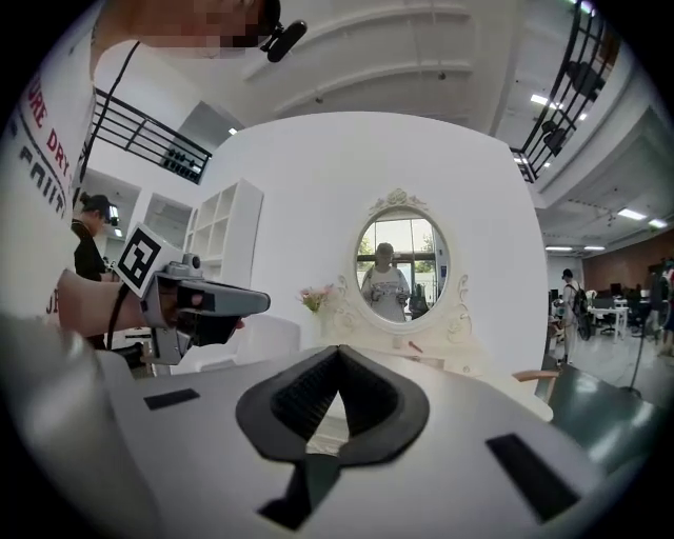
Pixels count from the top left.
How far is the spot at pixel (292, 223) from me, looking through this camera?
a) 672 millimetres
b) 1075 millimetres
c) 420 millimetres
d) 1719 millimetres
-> b) 1075 millimetres
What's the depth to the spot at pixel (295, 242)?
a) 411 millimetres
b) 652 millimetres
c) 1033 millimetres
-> c) 1033 millimetres
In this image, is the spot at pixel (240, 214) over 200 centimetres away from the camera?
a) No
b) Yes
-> a) No
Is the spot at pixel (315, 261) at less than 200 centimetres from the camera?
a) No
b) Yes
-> b) Yes
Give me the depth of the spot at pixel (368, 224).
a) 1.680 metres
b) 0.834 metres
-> b) 0.834 metres
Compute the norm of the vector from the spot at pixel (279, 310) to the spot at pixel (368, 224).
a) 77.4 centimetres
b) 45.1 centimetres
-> a) 77.4 centimetres
